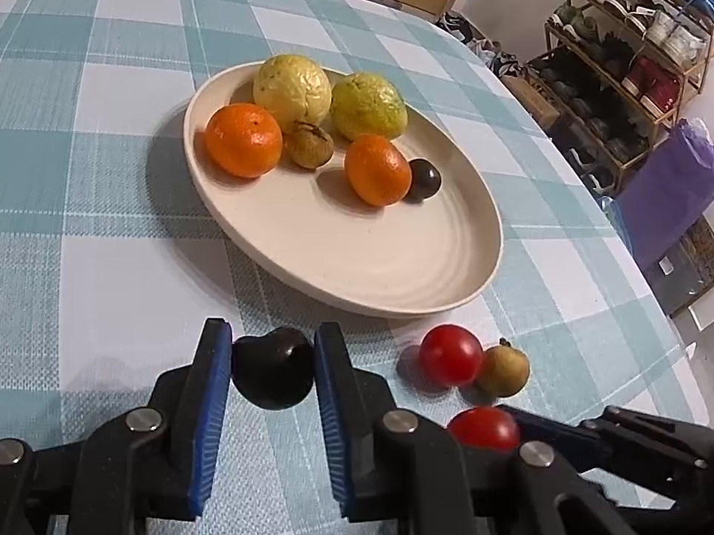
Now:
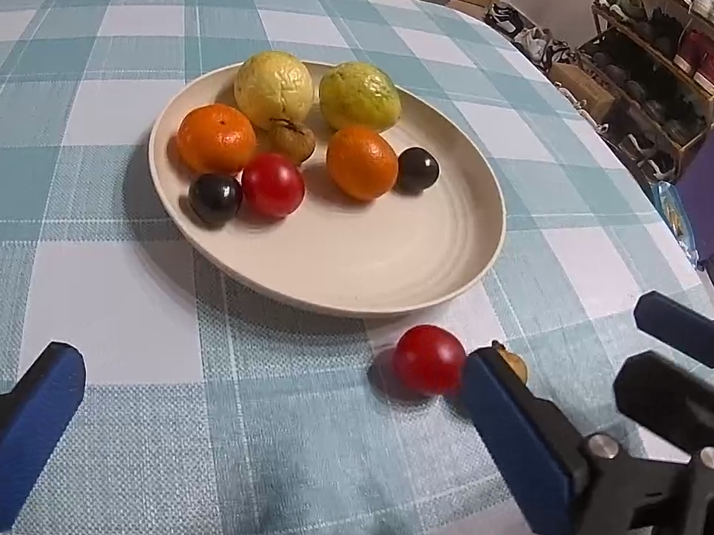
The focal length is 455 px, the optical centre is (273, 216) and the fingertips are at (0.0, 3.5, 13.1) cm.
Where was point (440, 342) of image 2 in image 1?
[462, 340]
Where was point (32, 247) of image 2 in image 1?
[56, 242]
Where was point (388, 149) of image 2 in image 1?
[402, 159]
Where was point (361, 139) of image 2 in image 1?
[381, 148]
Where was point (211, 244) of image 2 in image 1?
[254, 242]
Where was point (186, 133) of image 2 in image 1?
[218, 130]
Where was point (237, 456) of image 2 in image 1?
[295, 453]
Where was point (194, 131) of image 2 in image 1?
[227, 129]
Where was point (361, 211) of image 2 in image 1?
[375, 216]
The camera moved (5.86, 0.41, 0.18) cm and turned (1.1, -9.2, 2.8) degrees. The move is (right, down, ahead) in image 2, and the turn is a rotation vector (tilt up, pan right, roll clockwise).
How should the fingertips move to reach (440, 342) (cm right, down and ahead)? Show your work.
In image 1: (462, 340)
Lens distortion: too large to triangulate
Estimated depth ≈ 19.5 cm
Right of the camera ≈ 7.7 cm
Down from the camera ≈ 5.9 cm
Offset = (right, down, depth) - fingertips = (7.7, 5.9, 19.5) - (0.0, 3.5, 13.1) = (7.7, 2.4, 6.4) cm
Between the fingers? no
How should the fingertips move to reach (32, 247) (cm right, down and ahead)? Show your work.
In image 1: (56, 242)
Lens distortion: too large to triangulate
Estimated depth ≈ 22.4 cm
Right of the camera ≈ -13.2 cm
Down from the camera ≈ 1.7 cm
Offset = (right, down, depth) - fingertips = (-13.2, 1.7, 22.4) - (0.0, 3.5, 13.1) = (-13.2, -1.8, 9.3) cm
Between the fingers? no
